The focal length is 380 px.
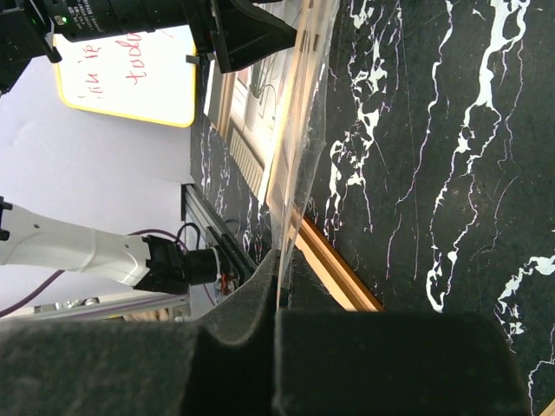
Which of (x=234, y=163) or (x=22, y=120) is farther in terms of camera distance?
(x=22, y=120)

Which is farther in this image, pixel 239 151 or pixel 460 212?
pixel 239 151

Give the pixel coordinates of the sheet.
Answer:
(300,130)

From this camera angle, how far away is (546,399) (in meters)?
0.179

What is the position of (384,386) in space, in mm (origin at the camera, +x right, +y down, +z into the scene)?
(9, 14, 29)

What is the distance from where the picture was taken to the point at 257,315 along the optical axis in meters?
0.080

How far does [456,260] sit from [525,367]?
67 mm

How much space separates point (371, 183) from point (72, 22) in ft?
0.899

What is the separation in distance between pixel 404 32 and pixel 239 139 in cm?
32.9

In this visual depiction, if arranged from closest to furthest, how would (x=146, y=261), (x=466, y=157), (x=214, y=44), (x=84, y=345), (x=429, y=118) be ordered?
1. (x=84, y=345)
2. (x=466, y=157)
3. (x=429, y=118)
4. (x=214, y=44)
5. (x=146, y=261)

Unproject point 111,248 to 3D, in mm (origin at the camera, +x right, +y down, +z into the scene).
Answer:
(-237, 58, 554)

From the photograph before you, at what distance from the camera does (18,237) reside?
467 millimetres

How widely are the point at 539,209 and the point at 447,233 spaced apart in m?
0.060

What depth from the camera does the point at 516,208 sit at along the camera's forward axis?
190mm

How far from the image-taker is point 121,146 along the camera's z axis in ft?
2.751

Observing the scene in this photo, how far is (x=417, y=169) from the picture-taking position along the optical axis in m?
0.251

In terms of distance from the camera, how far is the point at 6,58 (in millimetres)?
312

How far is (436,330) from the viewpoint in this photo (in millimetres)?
32
